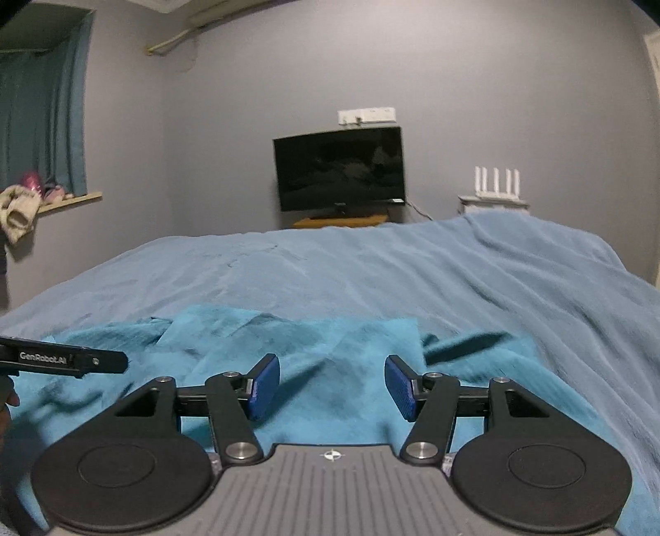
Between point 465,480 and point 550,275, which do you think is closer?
point 465,480

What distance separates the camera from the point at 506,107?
1452 mm

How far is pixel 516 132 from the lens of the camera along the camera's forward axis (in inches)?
58.79

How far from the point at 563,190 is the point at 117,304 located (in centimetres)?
236.0

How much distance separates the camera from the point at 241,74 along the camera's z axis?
6.025 ft

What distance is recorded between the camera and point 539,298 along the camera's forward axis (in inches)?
18.28

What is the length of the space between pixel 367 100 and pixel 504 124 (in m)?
0.907

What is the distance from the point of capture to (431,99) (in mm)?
1589

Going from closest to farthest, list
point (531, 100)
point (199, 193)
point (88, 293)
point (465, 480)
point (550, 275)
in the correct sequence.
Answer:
point (465, 480)
point (550, 275)
point (88, 293)
point (531, 100)
point (199, 193)

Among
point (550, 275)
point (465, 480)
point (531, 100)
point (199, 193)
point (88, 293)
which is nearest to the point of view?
point (465, 480)

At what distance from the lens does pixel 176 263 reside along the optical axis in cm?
87.5

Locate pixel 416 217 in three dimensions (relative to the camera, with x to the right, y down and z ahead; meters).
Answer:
(0.557, -0.440, 1.879)

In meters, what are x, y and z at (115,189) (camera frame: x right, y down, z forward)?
(-1.684, -0.748, 1.850)

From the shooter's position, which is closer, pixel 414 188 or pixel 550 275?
pixel 550 275

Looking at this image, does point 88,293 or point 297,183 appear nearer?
point 88,293

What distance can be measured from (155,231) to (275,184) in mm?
1148

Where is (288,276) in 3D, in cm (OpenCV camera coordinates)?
(-8.6, -1.8, 62.2)

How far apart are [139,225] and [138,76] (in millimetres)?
1376

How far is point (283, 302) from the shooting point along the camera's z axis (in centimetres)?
53.6

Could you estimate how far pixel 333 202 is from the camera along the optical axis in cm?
185.0

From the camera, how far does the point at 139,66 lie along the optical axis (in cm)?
173.2

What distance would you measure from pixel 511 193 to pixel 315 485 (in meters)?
2.063

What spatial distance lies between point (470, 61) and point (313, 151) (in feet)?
4.042
